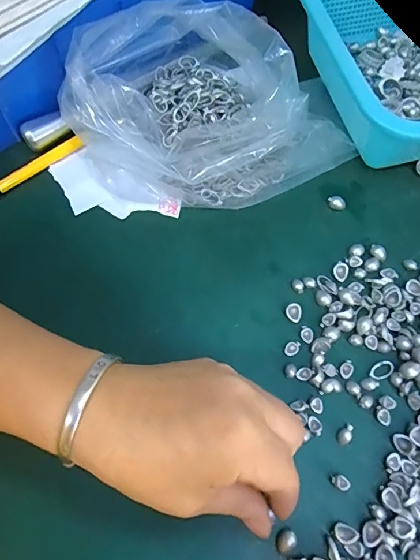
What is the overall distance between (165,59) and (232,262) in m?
0.176

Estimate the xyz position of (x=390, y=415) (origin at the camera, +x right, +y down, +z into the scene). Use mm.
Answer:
(108, 81, 253)

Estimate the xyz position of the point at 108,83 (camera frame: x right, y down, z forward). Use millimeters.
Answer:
(-67, -130, 275)

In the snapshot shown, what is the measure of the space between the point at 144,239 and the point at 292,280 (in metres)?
0.110

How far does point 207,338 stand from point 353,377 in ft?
0.310

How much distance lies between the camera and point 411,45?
0.365m

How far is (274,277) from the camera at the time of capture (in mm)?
293

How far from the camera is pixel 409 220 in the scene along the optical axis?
315mm

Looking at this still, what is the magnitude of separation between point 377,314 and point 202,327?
11.5 cm

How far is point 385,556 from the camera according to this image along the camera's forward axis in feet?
0.730

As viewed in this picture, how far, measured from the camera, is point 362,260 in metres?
0.292

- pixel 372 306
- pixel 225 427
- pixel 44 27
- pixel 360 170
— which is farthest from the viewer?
pixel 360 170

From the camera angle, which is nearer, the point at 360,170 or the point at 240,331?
the point at 240,331

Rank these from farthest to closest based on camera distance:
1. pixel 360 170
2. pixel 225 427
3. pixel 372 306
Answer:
pixel 360 170, pixel 372 306, pixel 225 427

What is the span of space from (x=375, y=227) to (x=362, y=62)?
0.154 meters

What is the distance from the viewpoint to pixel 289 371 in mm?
262

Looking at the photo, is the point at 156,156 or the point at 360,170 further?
the point at 360,170

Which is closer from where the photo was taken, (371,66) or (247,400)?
(247,400)

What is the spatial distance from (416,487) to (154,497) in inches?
5.84

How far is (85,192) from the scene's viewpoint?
311 millimetres

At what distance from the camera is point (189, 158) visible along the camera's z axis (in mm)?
298

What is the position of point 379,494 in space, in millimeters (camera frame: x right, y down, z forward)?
(95, 120, 236)

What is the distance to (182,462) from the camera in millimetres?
180
